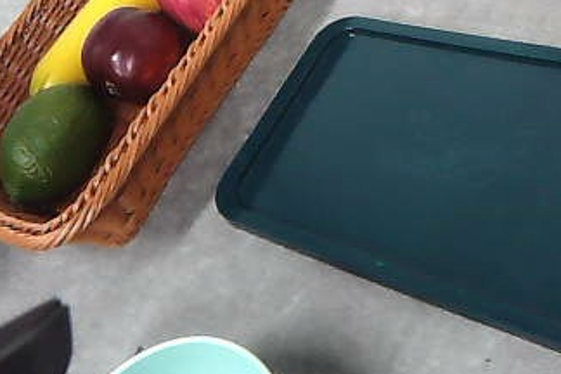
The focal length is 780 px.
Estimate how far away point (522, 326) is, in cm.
35.6
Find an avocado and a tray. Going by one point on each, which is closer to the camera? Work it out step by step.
Avocado: at (56, 135), depth ≈ 49.0 cm
Tray: at (525, 187), depth ≈ 40.1 cm
Depths: 40.1 < 49.0
Closer: tray
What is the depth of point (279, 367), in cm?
40.0
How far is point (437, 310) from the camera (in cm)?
38.3
